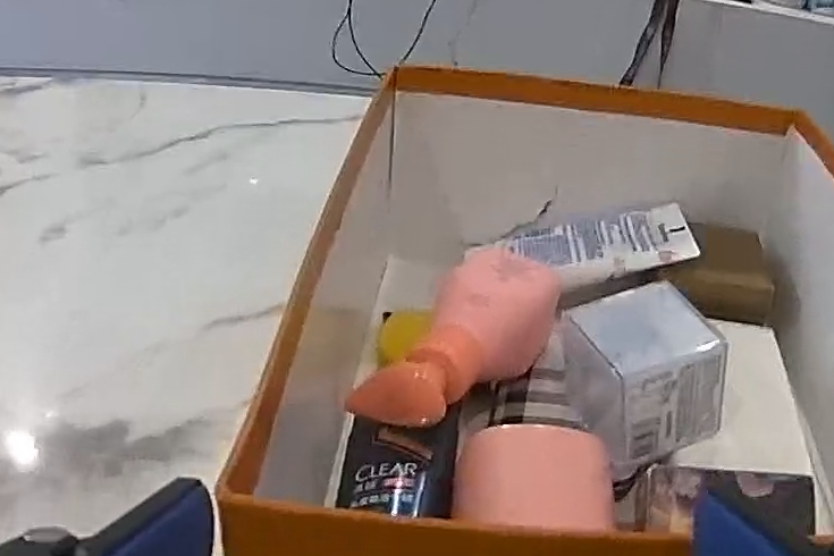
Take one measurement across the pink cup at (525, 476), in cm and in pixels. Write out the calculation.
Real size ~ 5.0 cm
Opposite edges: (457, 473), (612, 481)
Apparent size = sqrt((612 - 457)**2 + (481 - 473)**2) = 155 px
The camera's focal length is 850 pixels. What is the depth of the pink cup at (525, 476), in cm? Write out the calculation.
Distance = focal length * real size / apparent size = 850 * 5.0 / 155 = 27.4 cm
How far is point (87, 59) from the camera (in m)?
1.895
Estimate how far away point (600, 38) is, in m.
1.734
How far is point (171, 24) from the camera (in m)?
1.826
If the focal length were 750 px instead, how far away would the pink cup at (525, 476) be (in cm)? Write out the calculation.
Distance = focal length * real size / apparent size = 750 * 5.0 / 155 = 24.2 cm
